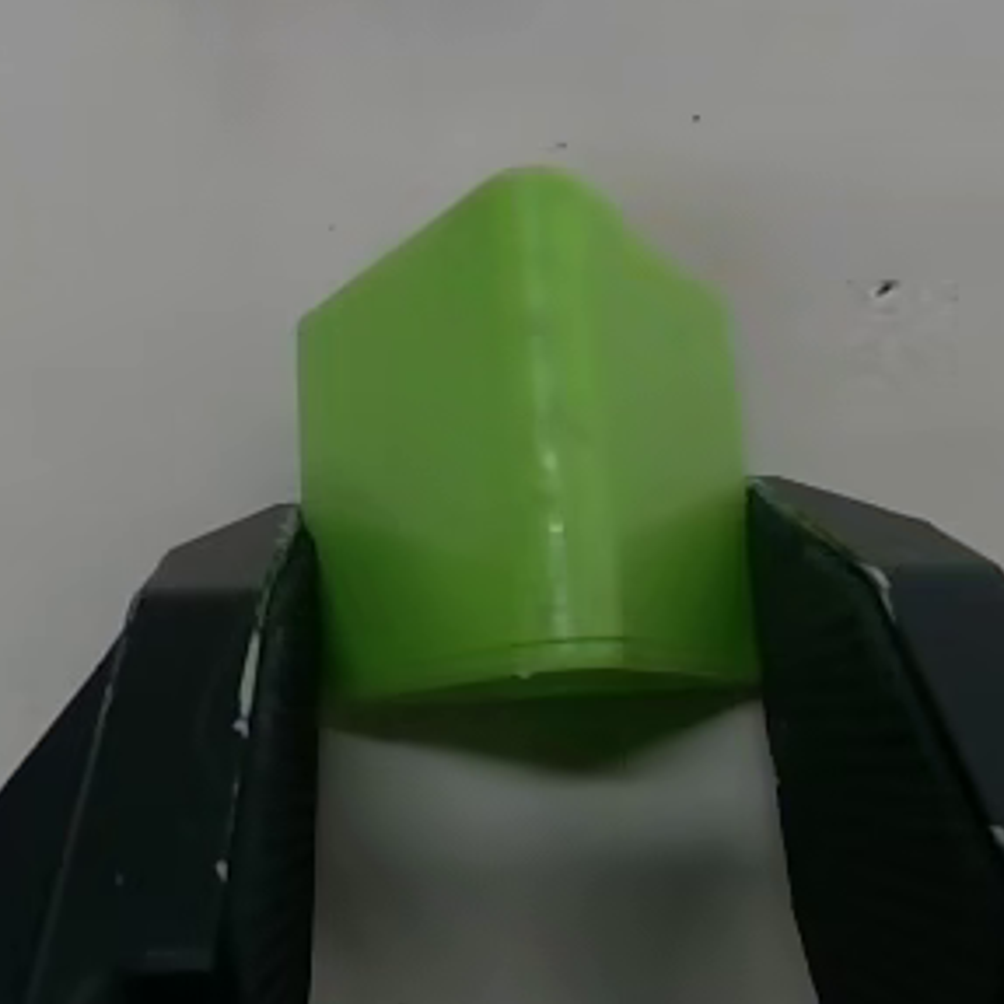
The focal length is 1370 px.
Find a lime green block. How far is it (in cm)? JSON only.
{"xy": [526, 467], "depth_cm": 7.8}
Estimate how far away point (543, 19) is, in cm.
12.5
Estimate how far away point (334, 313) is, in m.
0.096
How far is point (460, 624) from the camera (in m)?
0.079
